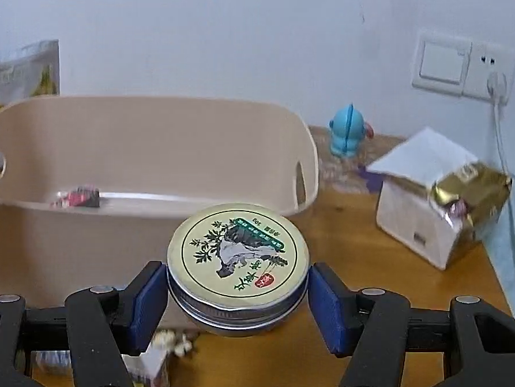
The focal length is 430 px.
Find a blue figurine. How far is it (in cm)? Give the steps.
Location: (350, 128)
Endpoints: (332, 119), (358, 146)
Apparent span = √((358 − 332)² + (146 − 119)²) = 37 px
Physical span ≈ 5.2 cm
Depth = focal length × physical span / apparent span = 430 × 5.2 / 37 = 60.4 cm
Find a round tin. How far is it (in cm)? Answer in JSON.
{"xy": [237, 261], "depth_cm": 13.6}
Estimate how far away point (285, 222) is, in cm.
14.8
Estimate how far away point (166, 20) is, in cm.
63.8
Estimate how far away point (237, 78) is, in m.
0.665
